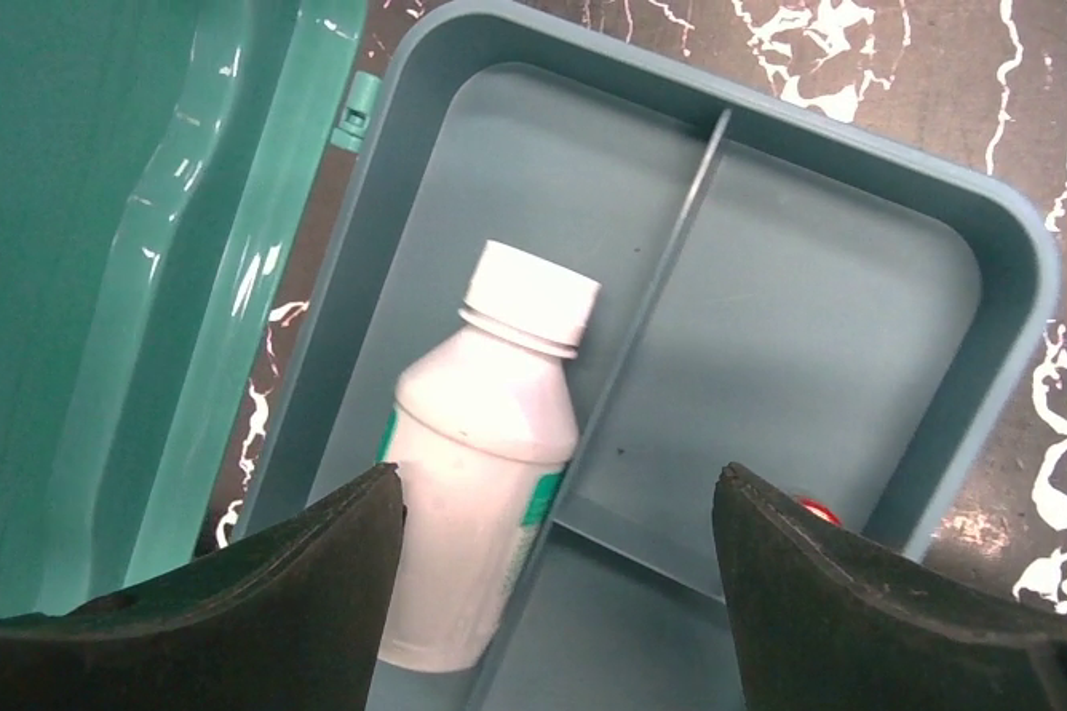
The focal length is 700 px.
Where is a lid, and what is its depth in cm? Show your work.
Location: (527, 294)
Edge pixels: (475, 272), (588, 317)
Apparent span = sqrt((588 - 475)^2 + (317 - 272)^2) = 122 px
Actual span: about 2.7 cm
Distance = focal length * actual span / apparent span = 700 * 2.7 / 122 = 15.5 cm
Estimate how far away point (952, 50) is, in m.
0.251
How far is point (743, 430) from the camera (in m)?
0.180
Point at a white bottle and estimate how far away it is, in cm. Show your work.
Location: (481, 432)
Edge pixels: (386, 660), (549, 262)
Apparent span = sqrt((549 - 386)^2 + (660 - 262)^2) = 430 px
Actual span: about 9.5 cm
Distance = focal length * actual span / apparent span = 700 * 9.5 / 430 = 15.5 cm
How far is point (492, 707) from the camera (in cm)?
20.3
